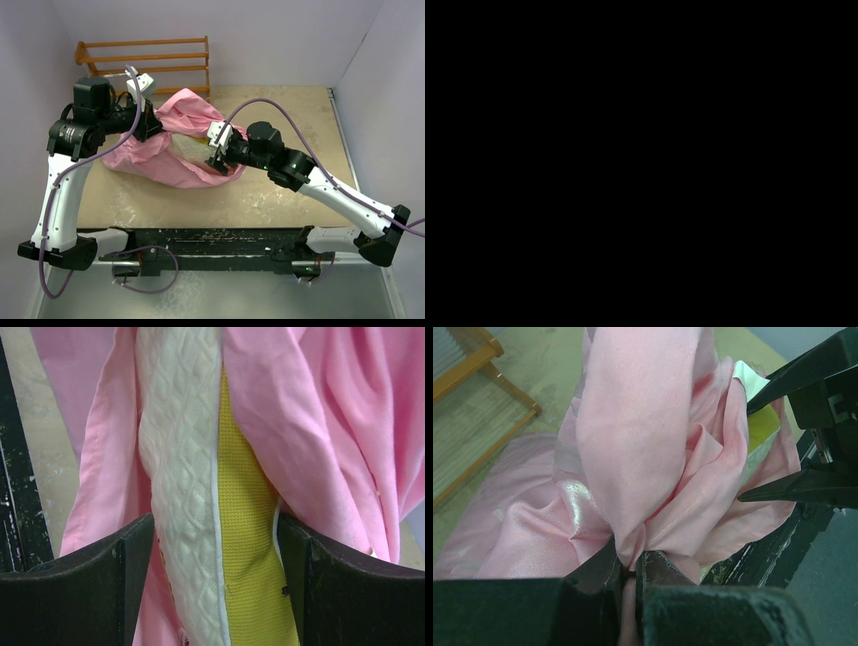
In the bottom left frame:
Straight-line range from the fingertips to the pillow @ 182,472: 4.0 cm.
